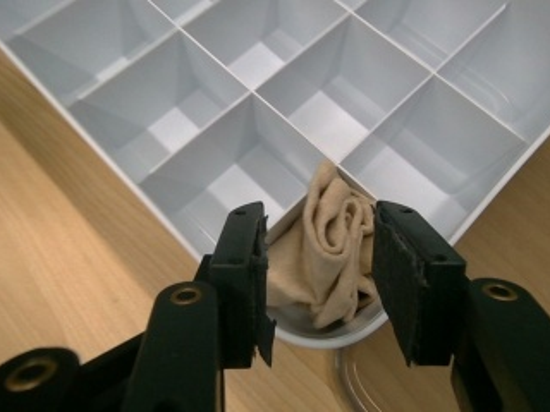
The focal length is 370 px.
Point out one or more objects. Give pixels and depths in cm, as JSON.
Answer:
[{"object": "rolled tan cloth", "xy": [329, 244], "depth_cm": 15.9}]

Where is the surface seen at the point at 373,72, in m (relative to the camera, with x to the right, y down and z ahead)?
(0.064, -0.086, 0.237)

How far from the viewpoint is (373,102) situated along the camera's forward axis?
257 millimetres

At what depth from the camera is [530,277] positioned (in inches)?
8.54

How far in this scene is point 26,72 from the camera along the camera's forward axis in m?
0.179

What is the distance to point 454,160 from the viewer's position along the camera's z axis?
233mm

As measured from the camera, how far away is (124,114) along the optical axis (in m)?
0.232

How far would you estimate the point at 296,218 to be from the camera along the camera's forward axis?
18.6cm

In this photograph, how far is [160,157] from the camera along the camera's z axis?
0.251 metres

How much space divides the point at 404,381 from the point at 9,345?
0.225 metres

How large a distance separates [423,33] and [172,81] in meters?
0.185

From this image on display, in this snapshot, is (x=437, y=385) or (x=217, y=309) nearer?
(x=217, y=309)

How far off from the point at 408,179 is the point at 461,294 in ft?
0.592

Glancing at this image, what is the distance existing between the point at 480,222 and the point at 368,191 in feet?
0.317

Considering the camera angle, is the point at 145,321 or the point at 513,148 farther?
the point at 145,321

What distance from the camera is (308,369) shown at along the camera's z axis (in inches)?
8.18

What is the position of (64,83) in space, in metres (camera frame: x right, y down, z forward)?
(-0.138, -0.081, 0.249)

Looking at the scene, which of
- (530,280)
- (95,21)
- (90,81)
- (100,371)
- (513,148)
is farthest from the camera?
(90,81)
